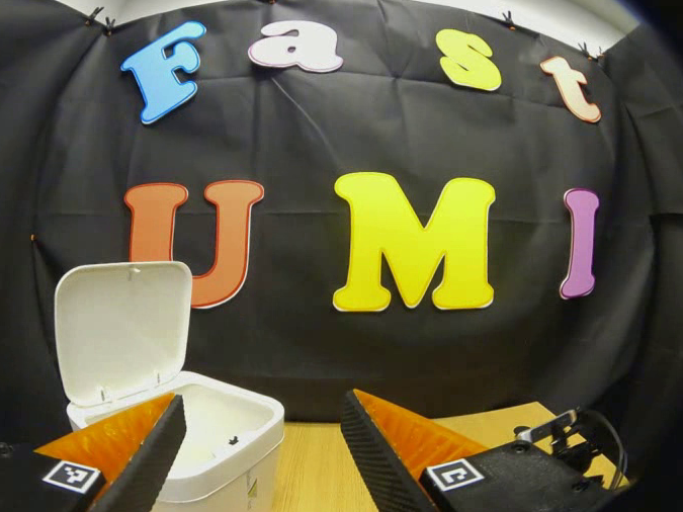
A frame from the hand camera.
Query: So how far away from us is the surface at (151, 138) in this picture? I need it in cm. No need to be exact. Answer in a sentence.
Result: Its depth is about 59 cm.
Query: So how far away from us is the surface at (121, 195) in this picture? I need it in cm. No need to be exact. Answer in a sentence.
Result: Its depth is about 57 cm.
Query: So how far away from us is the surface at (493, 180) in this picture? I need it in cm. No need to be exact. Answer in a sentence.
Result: Its depth is about 64 cm.
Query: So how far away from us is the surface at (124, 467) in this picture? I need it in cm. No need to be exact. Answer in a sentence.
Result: Its depth is about 6 cm.
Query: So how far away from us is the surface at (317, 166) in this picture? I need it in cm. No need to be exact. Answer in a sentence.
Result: Its depth is about 61 cm.
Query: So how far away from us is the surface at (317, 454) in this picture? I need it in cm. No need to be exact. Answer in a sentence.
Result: Its depth is about 54 cm.
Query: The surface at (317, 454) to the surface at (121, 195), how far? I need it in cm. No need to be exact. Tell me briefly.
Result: roughly 75 cm
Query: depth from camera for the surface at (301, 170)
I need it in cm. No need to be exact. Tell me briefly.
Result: 61 cm, roughly.
